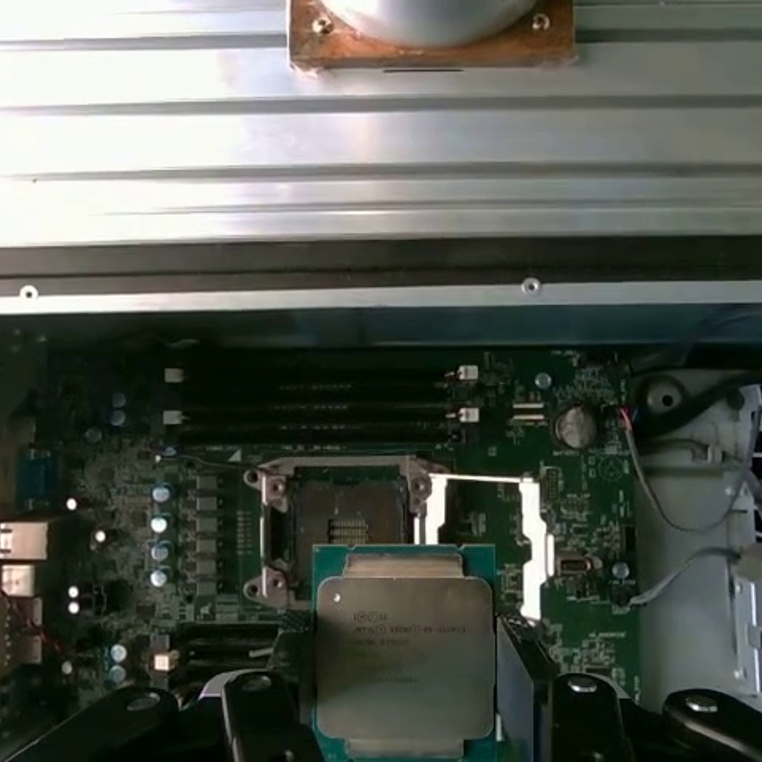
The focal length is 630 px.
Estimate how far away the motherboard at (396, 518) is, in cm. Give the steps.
Physical size ≈ 28.2 cm
Edge pixels: (55, 524), (632, 515)
Apparent size = sqrt((632 - 55)^2 + (524 - 515)^2) = 577 px
Distance from the camera = focal length * physical size / apparent size = 630 * 28.2 / 577 = 30.8 cm
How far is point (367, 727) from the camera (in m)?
0.148
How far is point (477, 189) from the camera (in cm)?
34.2
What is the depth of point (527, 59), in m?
0.342
